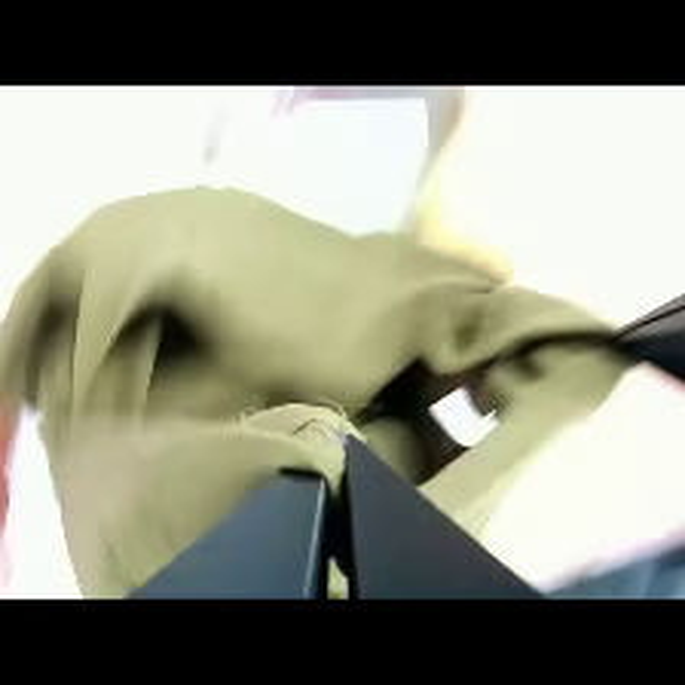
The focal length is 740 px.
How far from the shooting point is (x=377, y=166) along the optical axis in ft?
1.689

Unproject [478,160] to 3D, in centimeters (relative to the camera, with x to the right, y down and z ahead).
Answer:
(11.7, -14.2, 53.9)

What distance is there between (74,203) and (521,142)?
1.071ft

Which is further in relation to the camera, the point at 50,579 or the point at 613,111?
the point at 613,111

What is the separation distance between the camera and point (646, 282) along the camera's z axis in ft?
1.865

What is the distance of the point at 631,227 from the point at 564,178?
0.068 metres

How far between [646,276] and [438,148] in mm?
194

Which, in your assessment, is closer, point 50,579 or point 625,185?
point 50,579

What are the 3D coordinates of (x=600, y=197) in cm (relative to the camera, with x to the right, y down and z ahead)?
(21.8, -12.2, 56.9)

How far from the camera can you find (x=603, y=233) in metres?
0.564

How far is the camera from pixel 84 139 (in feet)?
1.506

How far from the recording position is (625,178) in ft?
1.899

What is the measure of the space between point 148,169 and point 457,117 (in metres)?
0.229

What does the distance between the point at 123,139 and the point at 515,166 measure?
0.927 ft

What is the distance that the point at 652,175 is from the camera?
1.930ft

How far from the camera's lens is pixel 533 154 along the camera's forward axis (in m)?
0.555

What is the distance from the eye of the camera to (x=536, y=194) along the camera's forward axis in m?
0.550

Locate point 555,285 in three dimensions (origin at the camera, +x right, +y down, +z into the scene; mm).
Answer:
(174, -50, 543)

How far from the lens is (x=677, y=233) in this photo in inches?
23.09

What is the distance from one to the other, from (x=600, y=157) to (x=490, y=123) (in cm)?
9.8

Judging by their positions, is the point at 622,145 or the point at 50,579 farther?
the point at 622,145
